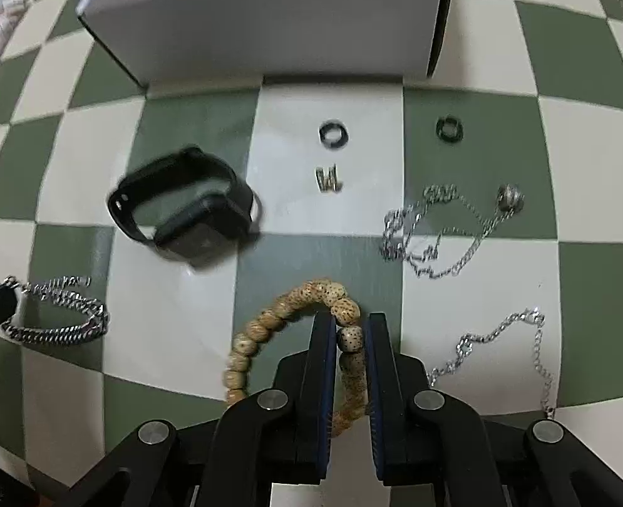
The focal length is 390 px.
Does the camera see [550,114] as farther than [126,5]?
Yes

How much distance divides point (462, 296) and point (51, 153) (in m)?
0.261

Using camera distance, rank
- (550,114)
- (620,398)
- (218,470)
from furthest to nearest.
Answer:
(550,114) → (620,398) → (218,470)

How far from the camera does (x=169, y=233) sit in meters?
0.149

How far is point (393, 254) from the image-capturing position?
165 mm

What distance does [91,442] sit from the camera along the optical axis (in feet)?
0.563

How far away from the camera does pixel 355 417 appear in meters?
0.152

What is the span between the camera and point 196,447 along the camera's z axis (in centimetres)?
6.9

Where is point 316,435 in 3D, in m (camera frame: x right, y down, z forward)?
(0.000, 0.036, 0.071)

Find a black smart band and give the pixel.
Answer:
(183,207)

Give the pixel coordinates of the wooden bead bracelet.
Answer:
[283, 308]

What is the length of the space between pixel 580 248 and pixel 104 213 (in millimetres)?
248

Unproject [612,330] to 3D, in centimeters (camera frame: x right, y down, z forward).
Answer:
(14.2, 4.0, 14.1)

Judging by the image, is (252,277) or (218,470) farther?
(252,277)

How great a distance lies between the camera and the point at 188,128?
19.4 centimetres

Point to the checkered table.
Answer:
[478, 51]

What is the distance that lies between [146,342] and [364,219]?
121 mm

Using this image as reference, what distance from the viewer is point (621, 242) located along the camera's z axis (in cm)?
14.7

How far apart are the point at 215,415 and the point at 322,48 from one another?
0.179 meters

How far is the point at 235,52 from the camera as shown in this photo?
17.3cm
